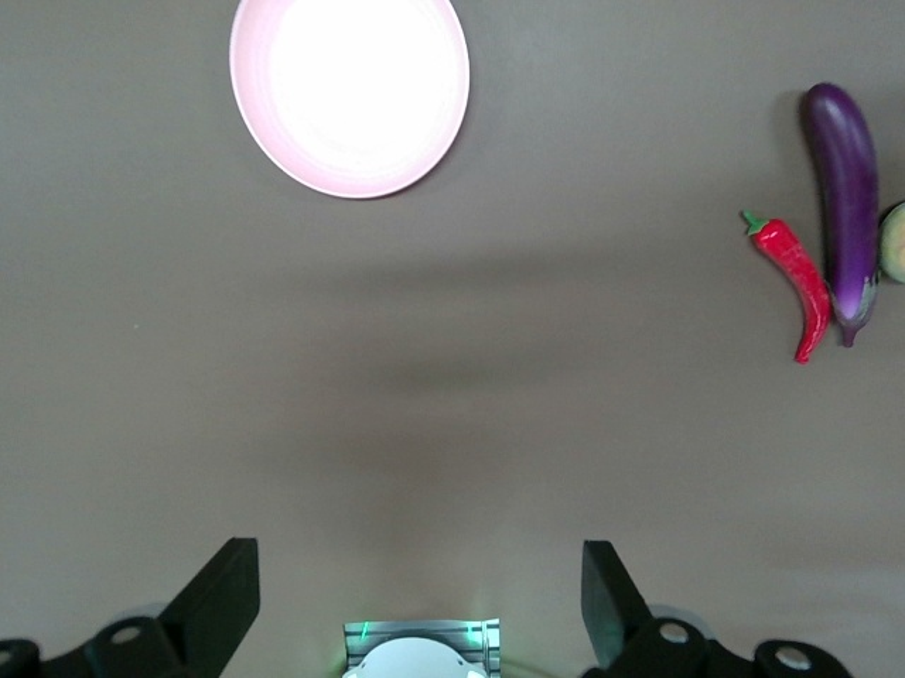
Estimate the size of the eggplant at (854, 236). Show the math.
Actual span ≈ 21.5 cm
Edges: (830, 83), (868, 319)
Span in the image = √((868 − 830)² + (319 − 83)²) = 239 px
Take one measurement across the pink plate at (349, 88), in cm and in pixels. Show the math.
Actual span ≈ 19.2 cm
Edges: (236, 98), (465, 98)
Span in the image = 465 − 236 = 229 px
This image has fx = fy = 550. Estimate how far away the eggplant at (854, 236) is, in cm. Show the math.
Distance from the camera = focal length × actual span / span in the image = 550 × 21.5 / 239 = 49.5 cm
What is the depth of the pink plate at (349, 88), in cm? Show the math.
Distance from the camera = focal length × actual span / span in the image = 550 × 19.2 / 229 = 46.1 cm
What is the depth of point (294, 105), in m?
0.471
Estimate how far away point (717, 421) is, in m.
0.582
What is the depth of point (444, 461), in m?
0.601
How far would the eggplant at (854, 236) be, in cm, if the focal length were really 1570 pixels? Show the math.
Distance from the camera = focal length × actual span / span in the image = 1570 × 21.5 / 239 = 141.2 cm
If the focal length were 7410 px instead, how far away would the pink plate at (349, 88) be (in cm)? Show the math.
Distance from the camera = focal length × actual span / span in the image = 7410 × 19.2 / 229 = 621.3 cm
